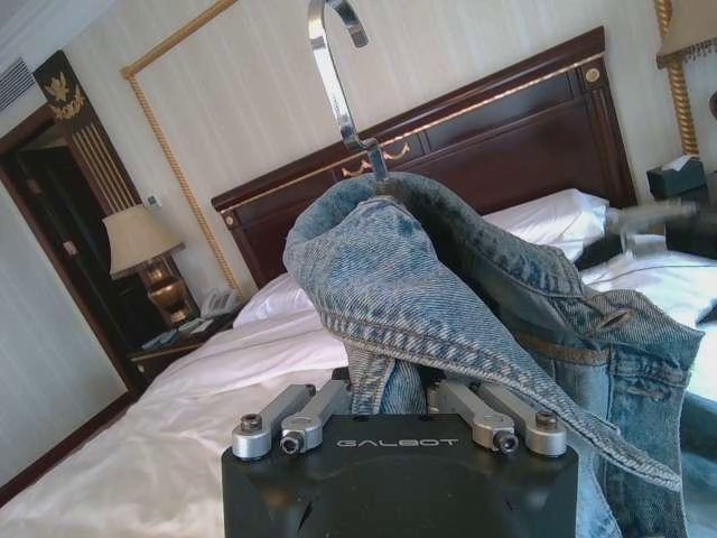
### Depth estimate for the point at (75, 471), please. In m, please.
1.239m.

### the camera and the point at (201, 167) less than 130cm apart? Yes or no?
No.

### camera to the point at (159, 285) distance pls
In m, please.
2.530m.

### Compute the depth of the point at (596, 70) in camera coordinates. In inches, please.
62.8in.

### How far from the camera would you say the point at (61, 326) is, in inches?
126.5in.

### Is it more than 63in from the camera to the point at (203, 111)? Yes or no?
Yes.

